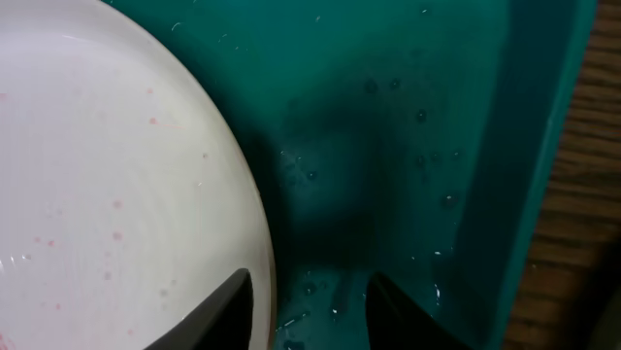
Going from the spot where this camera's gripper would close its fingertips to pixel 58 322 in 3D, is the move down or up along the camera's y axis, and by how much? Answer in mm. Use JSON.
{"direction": "down", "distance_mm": 24}

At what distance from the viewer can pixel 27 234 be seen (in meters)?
0.12

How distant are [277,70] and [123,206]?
0.07 m

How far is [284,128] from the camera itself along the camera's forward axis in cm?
11.0

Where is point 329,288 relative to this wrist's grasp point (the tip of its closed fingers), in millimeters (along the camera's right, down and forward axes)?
(8, 6, 18)

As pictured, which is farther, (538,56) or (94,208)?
(94,208)

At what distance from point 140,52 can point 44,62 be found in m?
0.04

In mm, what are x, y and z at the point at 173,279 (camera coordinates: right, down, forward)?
(-50, 39, 115)

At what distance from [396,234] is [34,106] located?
142 millimetres

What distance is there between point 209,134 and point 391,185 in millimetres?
65

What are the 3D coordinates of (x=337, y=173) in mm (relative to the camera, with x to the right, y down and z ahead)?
(10, 0, 109)

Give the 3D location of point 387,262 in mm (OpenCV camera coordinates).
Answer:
(28, 31, 110)

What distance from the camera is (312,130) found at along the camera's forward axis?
10.9 cm

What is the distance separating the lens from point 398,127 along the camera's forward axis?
105mm

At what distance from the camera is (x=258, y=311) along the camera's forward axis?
112 millimetres

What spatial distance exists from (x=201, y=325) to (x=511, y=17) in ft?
0.40

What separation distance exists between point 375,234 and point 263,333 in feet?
0.18

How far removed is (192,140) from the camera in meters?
0.11

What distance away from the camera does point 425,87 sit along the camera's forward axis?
0.10 metres

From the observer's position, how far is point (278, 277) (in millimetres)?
116

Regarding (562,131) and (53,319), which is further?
(53,319)

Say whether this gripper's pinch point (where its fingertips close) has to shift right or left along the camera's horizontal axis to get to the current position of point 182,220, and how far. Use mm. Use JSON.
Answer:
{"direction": "left", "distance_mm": 45}

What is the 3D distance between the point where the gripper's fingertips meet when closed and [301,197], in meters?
0.03

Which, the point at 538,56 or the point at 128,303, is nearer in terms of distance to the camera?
the point at 538,56

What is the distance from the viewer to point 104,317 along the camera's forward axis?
12.1 cm
